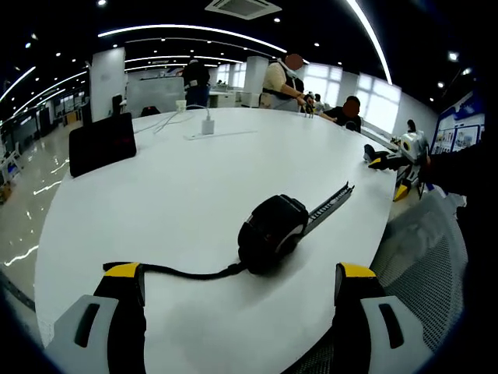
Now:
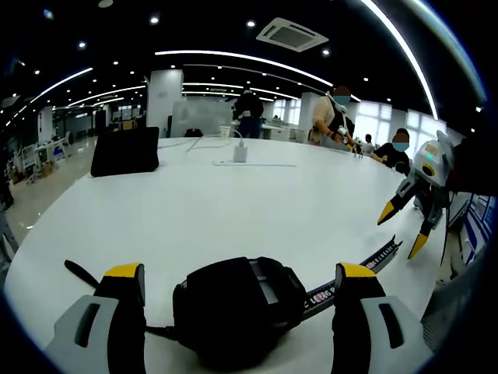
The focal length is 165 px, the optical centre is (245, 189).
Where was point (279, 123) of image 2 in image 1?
[225, 88]
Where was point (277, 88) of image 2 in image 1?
[221, 54]
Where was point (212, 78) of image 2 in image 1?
[155, 51]
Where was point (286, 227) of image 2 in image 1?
[268, 183]
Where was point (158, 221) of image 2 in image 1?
[168, 199]
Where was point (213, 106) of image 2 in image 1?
[166, 81]
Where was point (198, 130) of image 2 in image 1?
[154, 107]
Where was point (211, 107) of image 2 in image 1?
[163, 83]
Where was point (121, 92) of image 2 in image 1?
[63, 83]
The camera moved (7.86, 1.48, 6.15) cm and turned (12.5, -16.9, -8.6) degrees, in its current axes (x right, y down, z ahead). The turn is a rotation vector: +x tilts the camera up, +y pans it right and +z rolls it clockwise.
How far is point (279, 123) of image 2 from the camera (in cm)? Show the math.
Match in image 1: (225, 88)
Lens distortion: too large to triangulate
Depth: about 531.0 cm
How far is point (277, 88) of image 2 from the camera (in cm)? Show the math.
Match in image 1: (221, 54)
Lens distortion: too large to triangulate
Depth: about 532.5 cm
